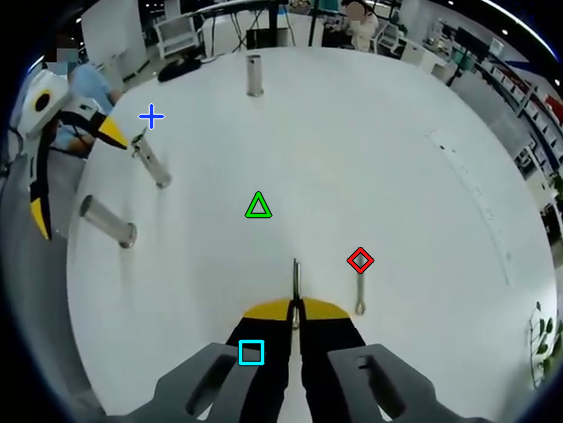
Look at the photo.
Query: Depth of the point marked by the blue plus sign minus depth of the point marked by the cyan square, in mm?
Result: by 188 mm
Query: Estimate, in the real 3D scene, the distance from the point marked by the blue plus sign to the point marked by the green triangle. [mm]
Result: It comes to 262 mm.
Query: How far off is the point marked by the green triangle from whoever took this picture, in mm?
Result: Around 166 mm.
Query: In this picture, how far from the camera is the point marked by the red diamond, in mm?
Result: Roughly 144 mm from the viewpoint.
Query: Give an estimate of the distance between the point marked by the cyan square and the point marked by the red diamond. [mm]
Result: Approximately 118 mm.
